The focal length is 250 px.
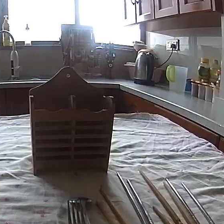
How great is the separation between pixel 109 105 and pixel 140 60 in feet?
4.343

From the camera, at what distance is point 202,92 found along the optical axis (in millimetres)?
1329

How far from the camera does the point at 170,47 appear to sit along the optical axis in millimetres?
1981

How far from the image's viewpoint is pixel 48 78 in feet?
5.638

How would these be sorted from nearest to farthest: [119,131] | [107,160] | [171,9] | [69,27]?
[107,160] < [119,131] < [171,9] < [69,27]

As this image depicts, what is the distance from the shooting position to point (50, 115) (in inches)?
15.66

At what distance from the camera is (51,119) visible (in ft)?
1.309

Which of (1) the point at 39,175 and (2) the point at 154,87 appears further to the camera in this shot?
(2) the point at 154,87

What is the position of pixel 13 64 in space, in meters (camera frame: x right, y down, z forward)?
(-0.713, -0.379, 1.725)

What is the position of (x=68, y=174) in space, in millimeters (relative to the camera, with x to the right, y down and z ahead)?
(-76, 111, 420)

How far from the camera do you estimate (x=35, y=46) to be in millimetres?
1897

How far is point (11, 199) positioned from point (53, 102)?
0.198 meters

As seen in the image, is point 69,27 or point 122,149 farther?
point 69,27

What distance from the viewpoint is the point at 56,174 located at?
41.8 centimetres

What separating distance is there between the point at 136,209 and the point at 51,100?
246 millimetres

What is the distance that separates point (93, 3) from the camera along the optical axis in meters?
2.180

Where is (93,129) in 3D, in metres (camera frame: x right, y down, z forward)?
(-0.032, 0.029, 0.429)

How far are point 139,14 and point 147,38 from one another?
0.542 metres

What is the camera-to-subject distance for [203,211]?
353 mm

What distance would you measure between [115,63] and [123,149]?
60.59 inches

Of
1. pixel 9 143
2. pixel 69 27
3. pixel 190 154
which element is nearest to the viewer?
pixel 9 143

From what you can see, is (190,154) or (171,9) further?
(171,9)

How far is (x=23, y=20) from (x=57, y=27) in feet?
1.010
